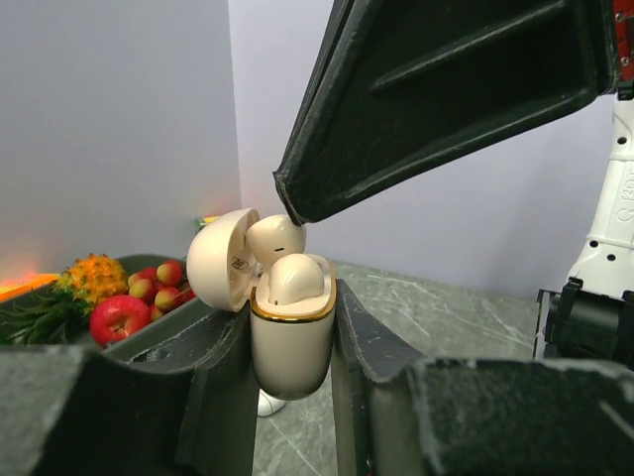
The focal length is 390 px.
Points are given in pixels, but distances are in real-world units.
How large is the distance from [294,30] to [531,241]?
62.3 centimetres

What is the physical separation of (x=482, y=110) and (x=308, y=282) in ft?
0.198

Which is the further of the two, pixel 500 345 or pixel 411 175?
pixel 500 345

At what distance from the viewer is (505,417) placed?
0.032 meters

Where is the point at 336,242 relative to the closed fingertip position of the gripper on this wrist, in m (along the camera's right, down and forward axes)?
(0.054, -0.013, 0.751)

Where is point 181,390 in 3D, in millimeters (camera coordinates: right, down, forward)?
(-17, 18, 48)

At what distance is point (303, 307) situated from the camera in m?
0.094

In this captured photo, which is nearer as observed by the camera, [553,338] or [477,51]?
[477,51]

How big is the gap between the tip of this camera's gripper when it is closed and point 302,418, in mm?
336

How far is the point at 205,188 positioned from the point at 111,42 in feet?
1.153

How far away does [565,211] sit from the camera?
0.643m

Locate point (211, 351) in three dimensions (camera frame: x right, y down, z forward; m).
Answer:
(-0.021, 0.023, 0.079)

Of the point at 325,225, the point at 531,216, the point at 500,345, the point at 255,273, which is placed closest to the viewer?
the point at 255,273

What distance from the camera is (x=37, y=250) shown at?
2.175ft

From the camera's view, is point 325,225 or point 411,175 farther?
point 325,225

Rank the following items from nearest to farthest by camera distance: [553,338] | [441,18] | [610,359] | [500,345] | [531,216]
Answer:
[441,18] < [610,359] < [553,338] < [500,345] < [531,216]

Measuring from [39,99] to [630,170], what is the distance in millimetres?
800

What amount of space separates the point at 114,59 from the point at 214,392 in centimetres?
80.6

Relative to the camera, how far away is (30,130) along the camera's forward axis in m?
0.617

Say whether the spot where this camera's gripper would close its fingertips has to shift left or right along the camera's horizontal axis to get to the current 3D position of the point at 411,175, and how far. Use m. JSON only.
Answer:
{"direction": "right", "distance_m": 0.029}

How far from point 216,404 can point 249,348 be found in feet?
0.120

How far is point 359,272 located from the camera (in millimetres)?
800

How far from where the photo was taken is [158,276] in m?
0.613

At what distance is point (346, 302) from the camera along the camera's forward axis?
0.372ft

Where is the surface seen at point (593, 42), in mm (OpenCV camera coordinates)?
(64, -46, 88)

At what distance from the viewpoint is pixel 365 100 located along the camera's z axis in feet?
0.292

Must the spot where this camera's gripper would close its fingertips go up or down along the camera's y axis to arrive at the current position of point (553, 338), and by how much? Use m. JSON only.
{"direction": "down", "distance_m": 0.085}
